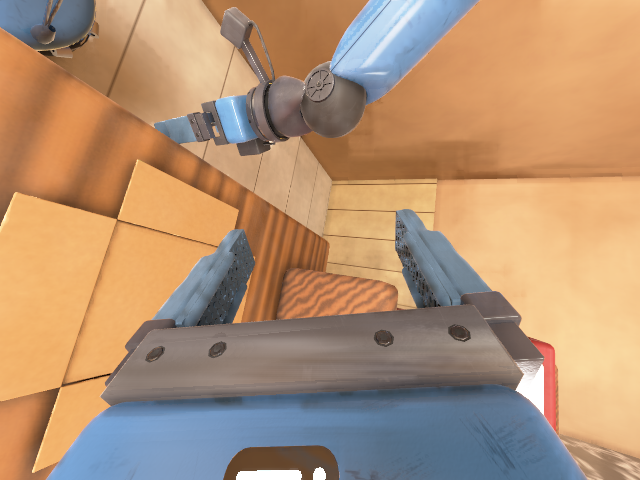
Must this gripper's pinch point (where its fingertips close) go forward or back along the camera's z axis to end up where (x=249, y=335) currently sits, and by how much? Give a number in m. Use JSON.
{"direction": "back", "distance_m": 0.089}

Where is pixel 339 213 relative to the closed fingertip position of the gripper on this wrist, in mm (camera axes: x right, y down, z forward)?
(216, -293, 2460)

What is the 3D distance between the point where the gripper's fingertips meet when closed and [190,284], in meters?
0.08

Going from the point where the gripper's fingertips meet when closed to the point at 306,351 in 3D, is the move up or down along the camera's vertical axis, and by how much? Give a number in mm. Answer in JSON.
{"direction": "down", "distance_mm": 28}

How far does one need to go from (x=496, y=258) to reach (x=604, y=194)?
89.1cm

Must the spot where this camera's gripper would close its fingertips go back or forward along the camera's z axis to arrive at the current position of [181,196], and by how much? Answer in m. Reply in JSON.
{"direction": "forward", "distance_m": 0.112}

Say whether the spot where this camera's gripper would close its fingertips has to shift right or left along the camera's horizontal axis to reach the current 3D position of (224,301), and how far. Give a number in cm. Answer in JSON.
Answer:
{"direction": "left", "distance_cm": 4.8}

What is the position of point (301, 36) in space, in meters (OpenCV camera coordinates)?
(-0.093, -1.020, 1.181)

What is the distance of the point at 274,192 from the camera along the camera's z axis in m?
1.74

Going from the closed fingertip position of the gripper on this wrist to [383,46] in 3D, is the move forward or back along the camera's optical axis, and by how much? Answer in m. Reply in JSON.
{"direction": "forward", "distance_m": 0.062}

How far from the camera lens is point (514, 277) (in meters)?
1.92

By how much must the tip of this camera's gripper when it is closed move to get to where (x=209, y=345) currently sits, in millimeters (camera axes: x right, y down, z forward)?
(-30, 29, -90)

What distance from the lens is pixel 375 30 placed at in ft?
0.70

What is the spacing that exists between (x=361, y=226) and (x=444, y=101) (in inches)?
51.47

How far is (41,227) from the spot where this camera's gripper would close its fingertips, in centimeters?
20.3

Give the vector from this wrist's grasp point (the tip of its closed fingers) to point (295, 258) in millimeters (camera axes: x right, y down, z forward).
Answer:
(-56, 43, 385)

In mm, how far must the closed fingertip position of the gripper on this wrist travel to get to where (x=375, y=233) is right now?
2325

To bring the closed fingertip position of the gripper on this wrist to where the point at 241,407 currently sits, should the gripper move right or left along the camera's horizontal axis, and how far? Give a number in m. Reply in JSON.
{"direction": "left", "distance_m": 0.017}

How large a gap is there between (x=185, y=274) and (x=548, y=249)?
8.347ft

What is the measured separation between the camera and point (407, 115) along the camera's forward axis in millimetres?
1573
